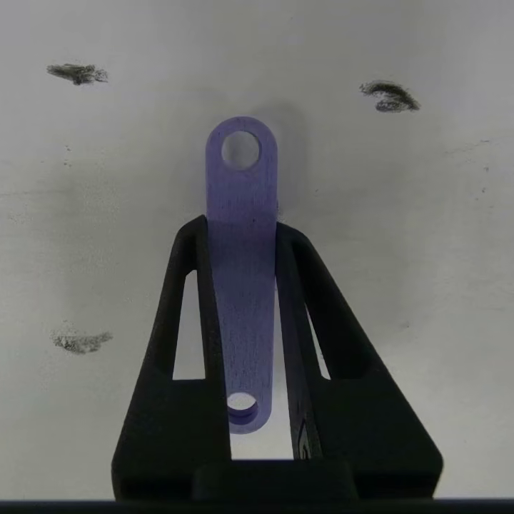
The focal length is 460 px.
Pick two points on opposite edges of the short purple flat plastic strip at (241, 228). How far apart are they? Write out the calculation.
Real span: about 8.9 cm
Edge pixels: (240, 116), (244, 433)
Apparent span = sqrt((244 - 240)^2 + (433 - 116)^2) = 317 px
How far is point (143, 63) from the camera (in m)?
0.12
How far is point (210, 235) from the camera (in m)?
0.12
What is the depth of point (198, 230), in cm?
11.7
